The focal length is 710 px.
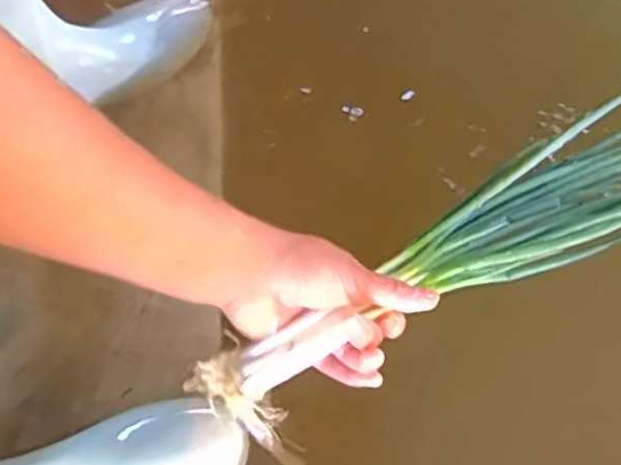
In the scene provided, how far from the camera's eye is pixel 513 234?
0.52 m

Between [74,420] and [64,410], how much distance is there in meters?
0.01

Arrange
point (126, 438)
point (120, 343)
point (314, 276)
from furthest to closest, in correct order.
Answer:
point (120, 343)
point (126, 438)
point (314, 276)

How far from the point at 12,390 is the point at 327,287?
28.1cm

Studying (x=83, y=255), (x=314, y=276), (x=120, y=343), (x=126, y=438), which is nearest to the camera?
(x=83, y=255)

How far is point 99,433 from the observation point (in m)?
0.50

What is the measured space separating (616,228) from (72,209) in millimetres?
383

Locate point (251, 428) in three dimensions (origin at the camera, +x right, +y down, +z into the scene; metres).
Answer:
(-0.039, 0.132, 0.481)

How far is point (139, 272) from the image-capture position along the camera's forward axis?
0.41 metres

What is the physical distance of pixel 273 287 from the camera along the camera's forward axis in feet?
1.46

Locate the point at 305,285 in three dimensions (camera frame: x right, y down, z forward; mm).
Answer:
(-3, 34, 449)

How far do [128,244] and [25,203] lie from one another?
65 mm

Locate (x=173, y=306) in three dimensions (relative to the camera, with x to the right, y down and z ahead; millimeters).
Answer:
(-107, 58, 563)

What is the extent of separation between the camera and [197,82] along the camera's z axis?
26.04 inches

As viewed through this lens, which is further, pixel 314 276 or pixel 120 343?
pixel 120 343

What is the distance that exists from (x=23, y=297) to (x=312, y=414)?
0.29 metres

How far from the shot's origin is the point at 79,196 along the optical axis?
351mm

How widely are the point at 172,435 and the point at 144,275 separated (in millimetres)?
148

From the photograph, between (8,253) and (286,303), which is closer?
(286,303)

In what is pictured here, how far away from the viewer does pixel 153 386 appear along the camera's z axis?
555 mm

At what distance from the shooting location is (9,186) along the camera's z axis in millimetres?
326

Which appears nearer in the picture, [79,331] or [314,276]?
[314,276]

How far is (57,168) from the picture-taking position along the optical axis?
33.7 cm
